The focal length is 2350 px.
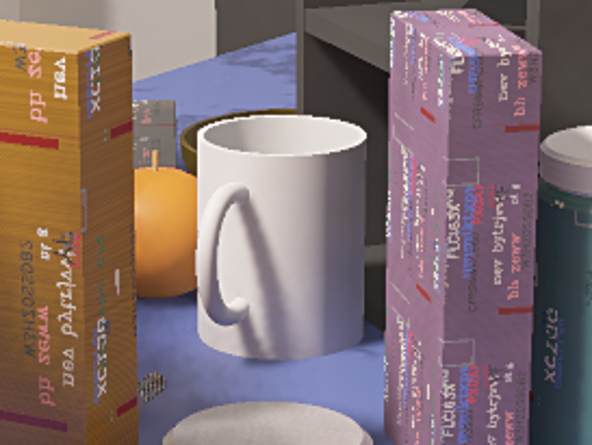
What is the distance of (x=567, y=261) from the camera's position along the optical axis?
3.133ft

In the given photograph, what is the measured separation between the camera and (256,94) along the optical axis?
5.529 feet

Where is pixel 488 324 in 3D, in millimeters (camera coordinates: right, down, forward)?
(77, 41, 942)

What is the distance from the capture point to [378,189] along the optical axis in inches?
50.21

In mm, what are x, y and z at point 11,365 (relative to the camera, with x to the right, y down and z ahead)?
(-115, 58, 946)

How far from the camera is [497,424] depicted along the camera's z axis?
955 millimetres

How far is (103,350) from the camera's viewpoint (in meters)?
0.941

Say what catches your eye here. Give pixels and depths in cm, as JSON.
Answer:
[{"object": "mug", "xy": [280, 235], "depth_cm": 111.9}, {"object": "box", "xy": [14, 259], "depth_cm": 93.3}]

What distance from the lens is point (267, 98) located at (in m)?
1.672

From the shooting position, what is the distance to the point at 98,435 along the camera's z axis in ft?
3.106

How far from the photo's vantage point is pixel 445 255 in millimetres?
930
